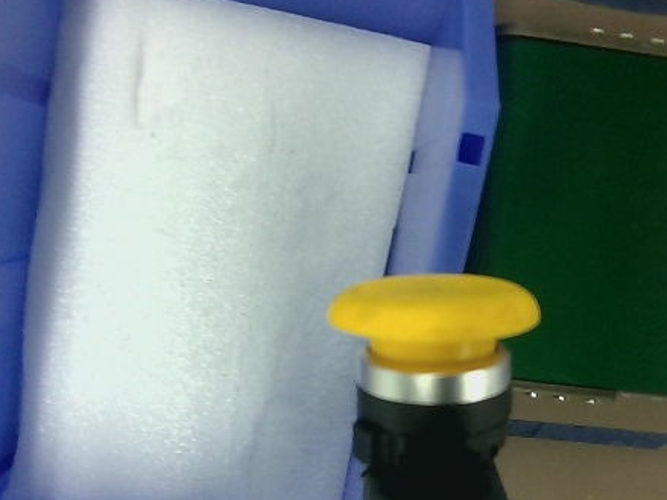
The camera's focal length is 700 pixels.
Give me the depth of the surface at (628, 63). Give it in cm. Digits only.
30.6
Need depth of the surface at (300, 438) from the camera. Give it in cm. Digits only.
35.2
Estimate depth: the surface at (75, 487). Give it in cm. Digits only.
35.0
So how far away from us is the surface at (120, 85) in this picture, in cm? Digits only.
34.0
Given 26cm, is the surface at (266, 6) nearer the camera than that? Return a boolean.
False
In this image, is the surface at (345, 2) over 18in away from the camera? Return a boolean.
False
